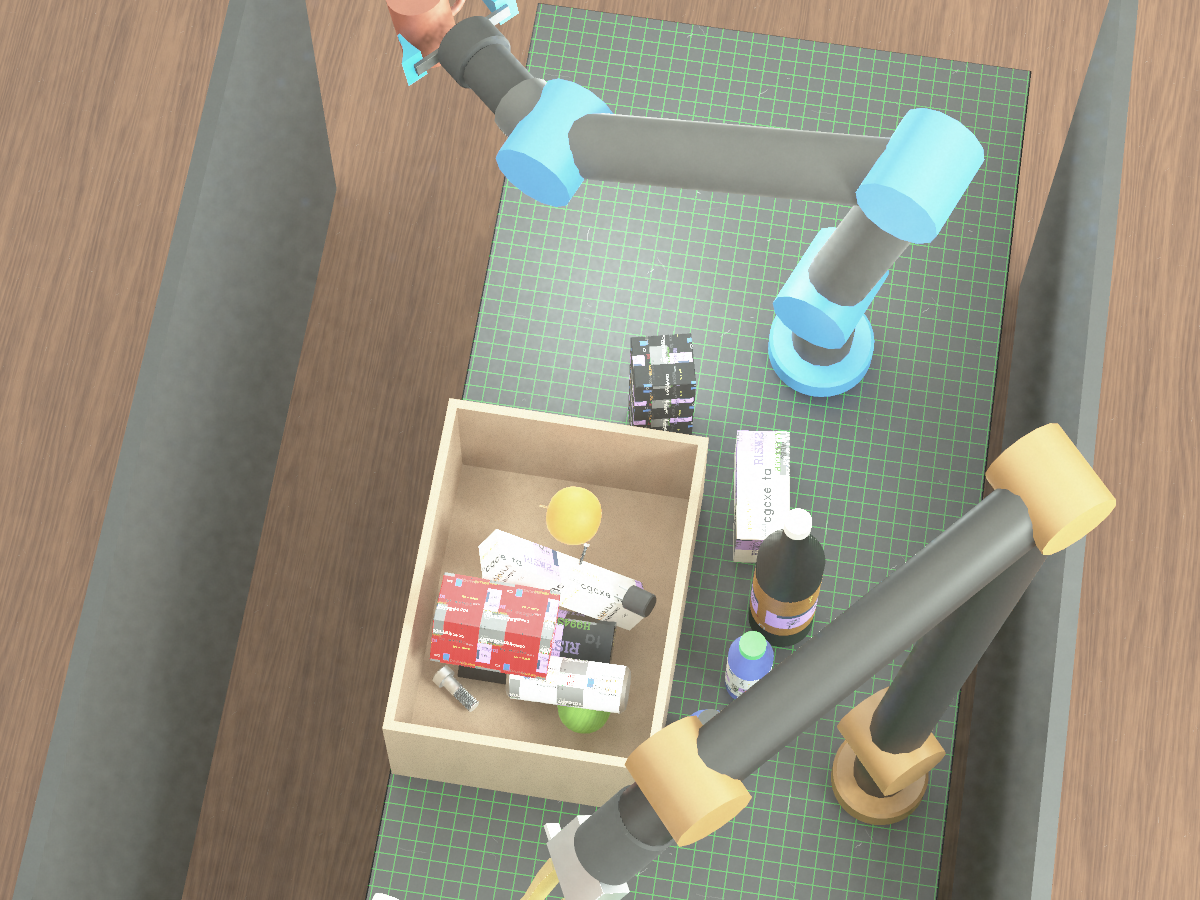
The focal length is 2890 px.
the spot at (1064, 714) distance to camera - 3.03 meters
the bolt at pixel (454, 687) depth value - 3.32 meters
the bottle at pixel (787, 581) depth value - 3.19 meters
depth at the spot at (958, 683) - 2.97 meters
the can at pixel (576, 685) z distance from camera - 3.20 meters
the spot at (917, 488) observed depth - 3.45 meters
the spot at (49, 584) z-depth - 4.05 meters
the spot at (954, 781) distance from lens - 3.94 meters
